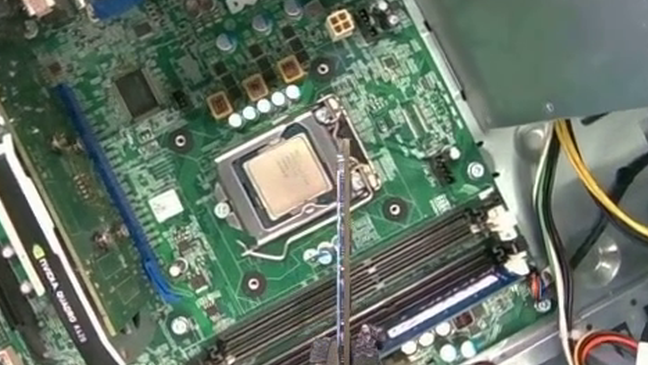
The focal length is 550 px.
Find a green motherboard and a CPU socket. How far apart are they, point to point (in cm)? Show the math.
Green motherboard: at (175, 126), depth ≈ 25.9 cm
CPU socket: at (276, 178), depth ≈ 25.4 cm
Difference across the image ≈ 5.4 cm
Depth difference = 25.9 - 25.4 = 0.5 cm
Distance = sqrt(difference across the image^2 + depth difference^2) = sqrt(5.4^2 + 0.5^2) = 5.4 cm
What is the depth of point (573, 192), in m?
0.28
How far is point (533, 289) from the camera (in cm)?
25.2
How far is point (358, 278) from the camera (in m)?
0.26
